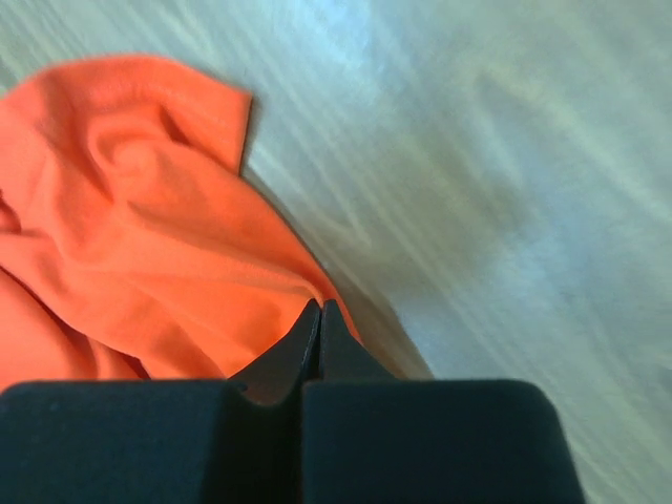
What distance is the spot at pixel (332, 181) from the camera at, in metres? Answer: 0.169 m
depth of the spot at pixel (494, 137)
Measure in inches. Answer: 6.0 in
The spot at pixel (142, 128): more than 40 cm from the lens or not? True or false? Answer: false
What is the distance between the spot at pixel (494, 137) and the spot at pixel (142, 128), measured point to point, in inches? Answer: 5.3 in
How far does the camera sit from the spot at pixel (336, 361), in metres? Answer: 0.089 m
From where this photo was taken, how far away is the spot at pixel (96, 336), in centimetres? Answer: 18.2 cm
